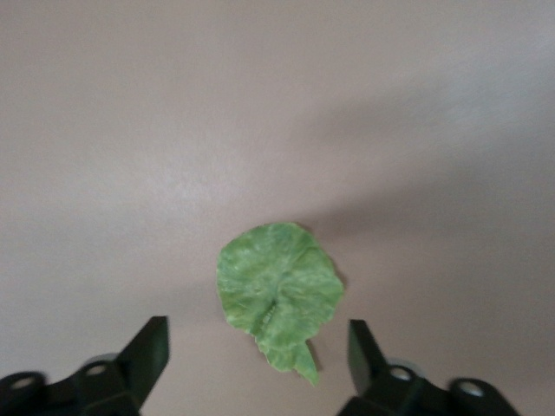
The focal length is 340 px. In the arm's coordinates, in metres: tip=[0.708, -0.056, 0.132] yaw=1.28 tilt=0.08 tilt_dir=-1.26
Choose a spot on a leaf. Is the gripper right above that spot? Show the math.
Leaf: at (280, 289)
Where the gripper would land: (278, 263)
Offset right in the image ~ 0.002 m
Offset up in the image ~ -0.023 m
Image right, in the arm's axes = (cos(yaw), sin(yaw)) = (cos(1.28), sin(1.28)) = (0.287, 0.958)
Image up, in the arm's axes = (-sin(yaw), cos(yaw)) = (-0.958, 0.287)
Move = offset right * image right + offset up * image up = 0.002 * (0.287, 0.958) + (-0.023) * (-0.958, 0.287) = (0.023, -0.005) m
Target = tip + move = (0.708, -0.056) + (0.023, -0.005) = (0.731, -0.061) m
Distance to move = sqrt(0.023**2 + (-0.005)**2) = 0.024 m
Lined up (within 0.02 m)? 0.024 >= 0.02, so no
